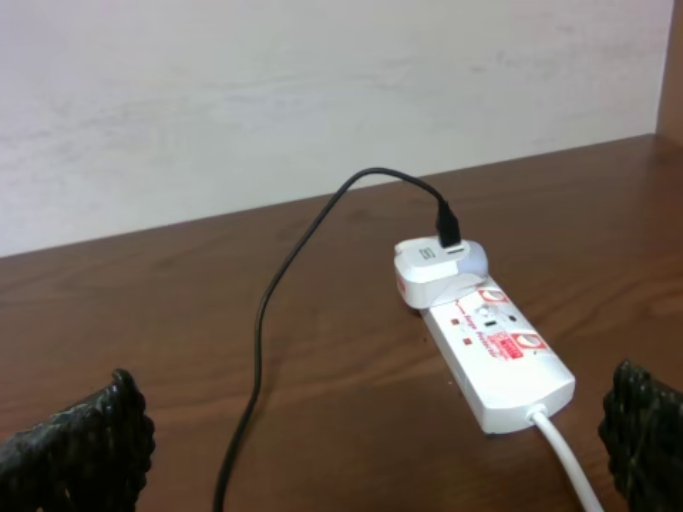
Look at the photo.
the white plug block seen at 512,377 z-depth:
28.1 centimeters.
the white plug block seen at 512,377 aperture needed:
6.3 centimeters.
